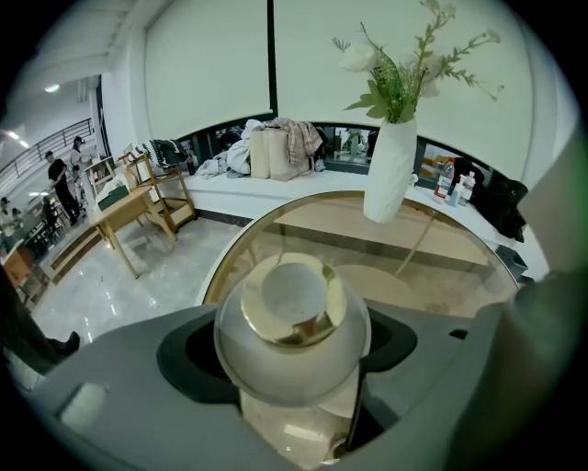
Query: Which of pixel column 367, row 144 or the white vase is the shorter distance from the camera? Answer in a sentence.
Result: Looking at pixel column 367, row 144 and the white vase, the camera sits closer to the white vase.
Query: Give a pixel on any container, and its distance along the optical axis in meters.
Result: column 291, row 304, 0.070 metres
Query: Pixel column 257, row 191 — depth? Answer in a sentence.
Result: The distance from the camera to pixel column 257, row 191 is 0.808 metres.
